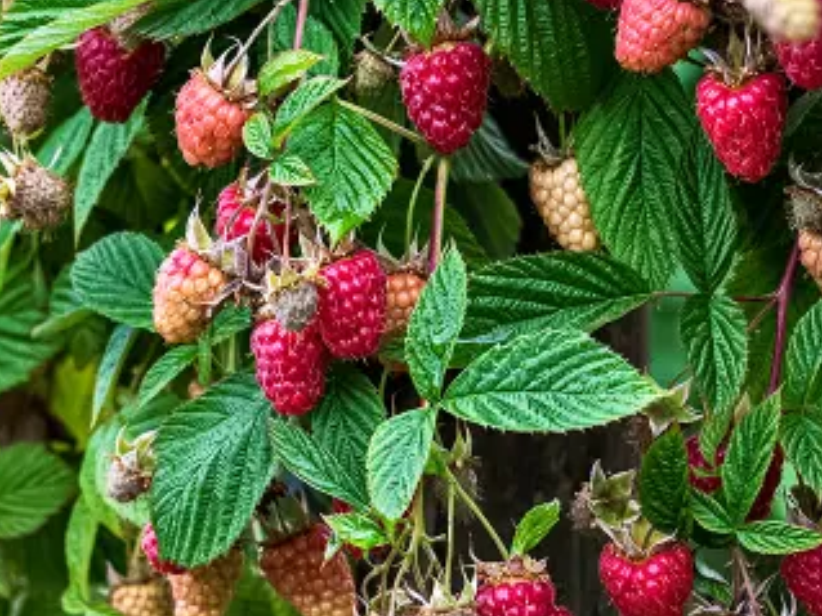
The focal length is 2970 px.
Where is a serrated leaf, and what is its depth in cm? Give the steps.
Pixel: (637, 168)
Edges: (637, 76), (637, 269)
Size in pixels = 269 - 76 = 193 px
Real size ≈ 3.9 cm
Depth = focal length × real size / size in pixels = 2970 × 3.9 / 193 = 60.0 cm
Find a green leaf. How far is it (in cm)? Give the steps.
Pixel: (550, 385)
Edges: (447, 390), (653, 382)
Size in pixels = √((653 - 447)² + (390 - 382)²) = 206 px
Real size ≈ 4.0 cm
Depth = focal length × real size / size in pixels = 2970 × 4.0 / 206 = 57.7 cm
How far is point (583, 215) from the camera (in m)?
0.616
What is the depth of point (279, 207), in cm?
60.2
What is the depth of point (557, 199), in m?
0.621
